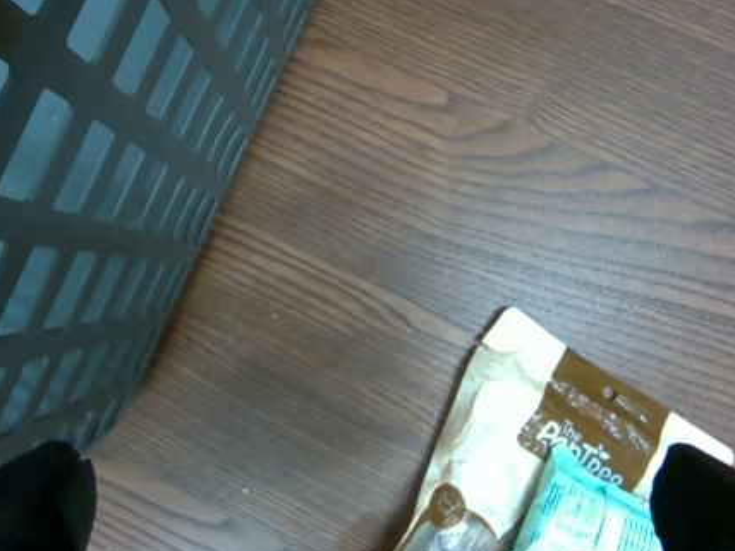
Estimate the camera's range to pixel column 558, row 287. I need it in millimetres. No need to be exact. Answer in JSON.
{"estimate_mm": 327}

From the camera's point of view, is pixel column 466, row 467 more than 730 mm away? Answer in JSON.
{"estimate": false}

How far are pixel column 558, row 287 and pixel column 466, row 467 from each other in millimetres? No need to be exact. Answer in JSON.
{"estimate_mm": 116}

